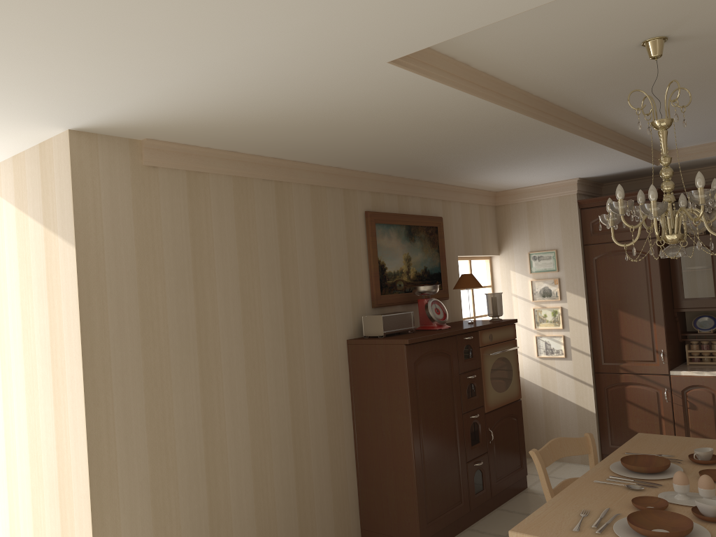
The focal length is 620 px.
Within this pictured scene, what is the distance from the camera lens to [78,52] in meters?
1.99

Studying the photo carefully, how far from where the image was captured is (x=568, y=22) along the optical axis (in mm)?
2289

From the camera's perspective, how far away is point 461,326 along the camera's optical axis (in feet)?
15.2

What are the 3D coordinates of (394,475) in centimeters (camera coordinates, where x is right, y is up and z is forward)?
(23, -131, 391)

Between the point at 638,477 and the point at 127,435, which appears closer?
the point at 638,477

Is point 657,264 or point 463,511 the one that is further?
point 657,264

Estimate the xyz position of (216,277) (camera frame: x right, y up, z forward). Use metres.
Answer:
(-0.77, -0.05, 3.37)

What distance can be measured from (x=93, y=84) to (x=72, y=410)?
1489mm

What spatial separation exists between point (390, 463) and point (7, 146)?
2798 mm

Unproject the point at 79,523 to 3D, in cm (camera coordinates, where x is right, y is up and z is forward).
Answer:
(-127, -116, 283)

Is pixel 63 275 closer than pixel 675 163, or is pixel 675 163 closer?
pixel 63 275

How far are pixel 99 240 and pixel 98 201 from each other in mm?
184

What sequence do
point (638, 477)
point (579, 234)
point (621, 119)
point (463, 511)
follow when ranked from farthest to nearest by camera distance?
point (579, 234) → point (463, 511) → point (621, 119) → point (638, 477)

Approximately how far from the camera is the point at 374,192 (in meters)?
4.50

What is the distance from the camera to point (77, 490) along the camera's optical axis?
9.29ft

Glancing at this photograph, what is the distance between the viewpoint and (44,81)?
87.1 inches

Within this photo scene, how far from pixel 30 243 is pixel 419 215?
2.82 m

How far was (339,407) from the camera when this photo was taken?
159 inches

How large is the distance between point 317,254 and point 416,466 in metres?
1.46

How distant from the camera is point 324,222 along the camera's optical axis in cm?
407

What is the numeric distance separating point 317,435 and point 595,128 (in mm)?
2595

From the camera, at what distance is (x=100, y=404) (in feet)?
9.27

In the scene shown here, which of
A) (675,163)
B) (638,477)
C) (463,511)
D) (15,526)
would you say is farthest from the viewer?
(675,163)
